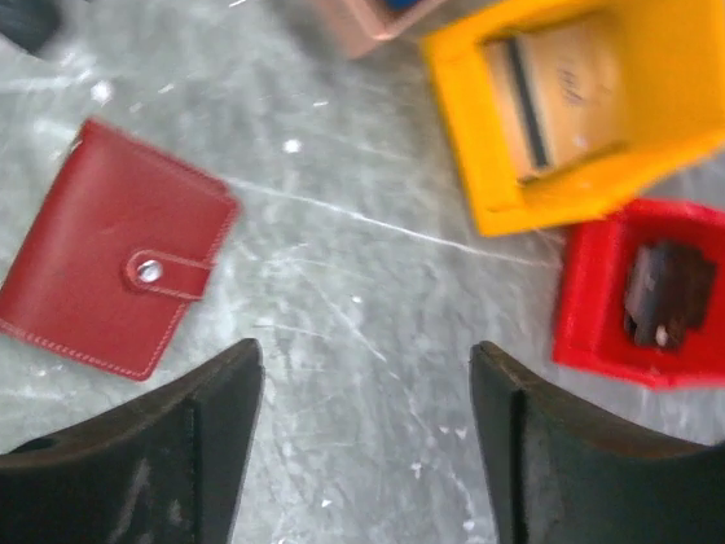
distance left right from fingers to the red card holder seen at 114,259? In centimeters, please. Left by 12.4cm.
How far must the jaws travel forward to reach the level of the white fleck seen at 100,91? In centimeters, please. 14.3cm.
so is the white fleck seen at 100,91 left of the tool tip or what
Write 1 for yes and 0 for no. 1
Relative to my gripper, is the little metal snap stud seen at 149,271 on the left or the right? Left.
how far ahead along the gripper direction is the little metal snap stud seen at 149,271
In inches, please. 3.1in.
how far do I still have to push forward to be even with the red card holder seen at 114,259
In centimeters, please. 7.9cm.
